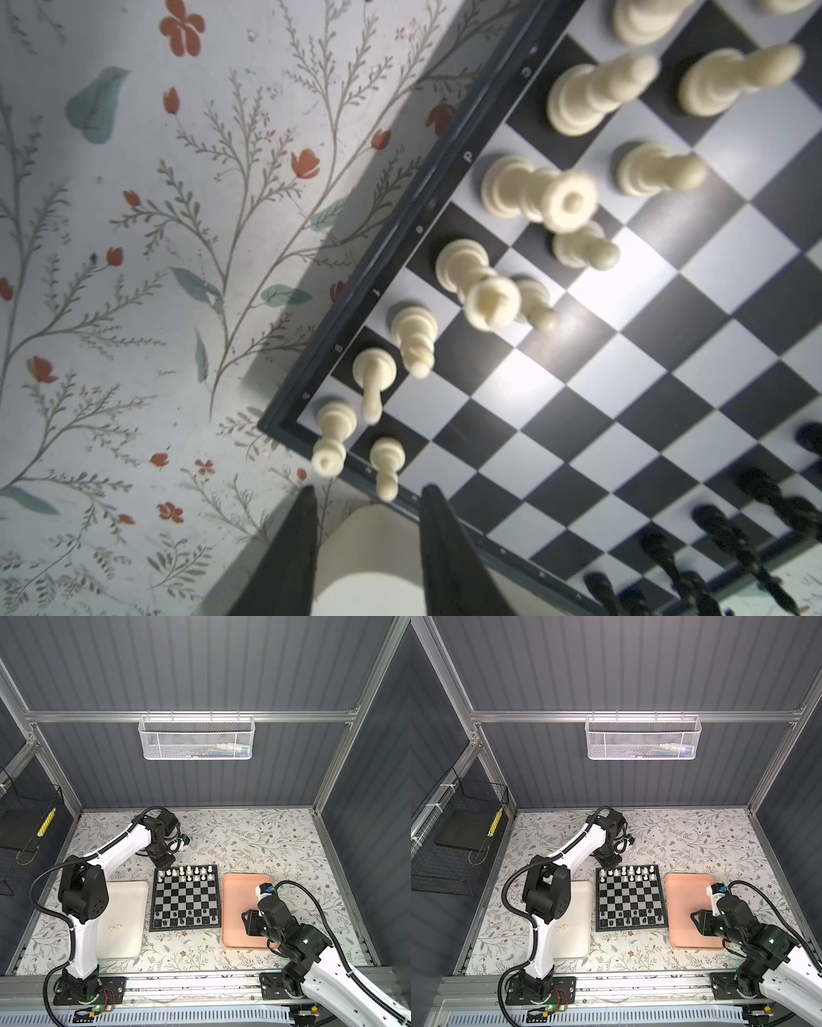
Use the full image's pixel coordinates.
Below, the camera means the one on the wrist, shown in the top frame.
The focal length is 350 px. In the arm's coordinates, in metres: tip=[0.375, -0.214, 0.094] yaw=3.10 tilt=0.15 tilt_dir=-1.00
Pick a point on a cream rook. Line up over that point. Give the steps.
Cream rook: at (332, 436)
Going straight down, the gripper lands at: (375, 386)
Error right in the picture ~ -0.016 m
Error up in the picture ~ -0.014 m
Picture right, in the arm's axes = (cos(yaw), sin(yaw)) = (cos(3.10), sin(3.10)) = (-0.999, 0.042)
Picture up, in the arm's axes = (-sin(yaw), cos(yaw)) = (-0.042, -0.999)
Move = error right * picture right + error up * picture up = -0.016 * (-0.999, 0.042) + (-0.014) * (-0.042, -0.999) = (0.017, 0.013) m
Target = tip + move = (0.375, -0.214) + (0.017, 0.013) = (0.392, -0.201) m
Length of the move = sqrt(0.017**2 + 0.013**2) = 0.021 m
Lined up to begin with (within 0.02 m)? 0.021 >= 0.02, so no
